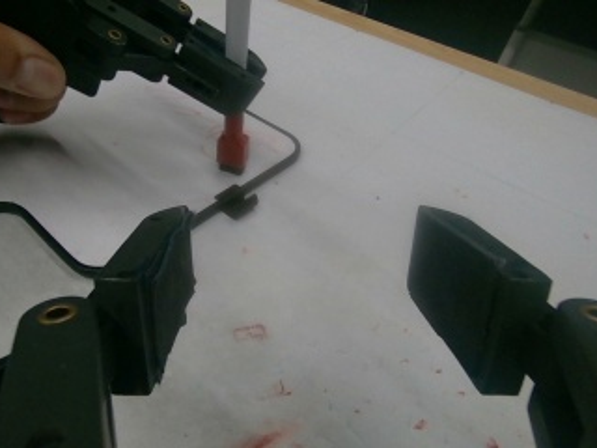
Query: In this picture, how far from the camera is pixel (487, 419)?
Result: 16 centimeters
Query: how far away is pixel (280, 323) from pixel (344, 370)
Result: 3 centimeters
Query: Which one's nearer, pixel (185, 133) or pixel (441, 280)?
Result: pixel (441, 280)
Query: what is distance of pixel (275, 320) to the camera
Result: 18 centimeters
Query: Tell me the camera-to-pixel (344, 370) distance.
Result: 17 centimeters
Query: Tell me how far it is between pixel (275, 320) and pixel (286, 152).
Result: 12 centimeters
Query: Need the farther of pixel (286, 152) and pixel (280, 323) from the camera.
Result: pixel (286, 152)
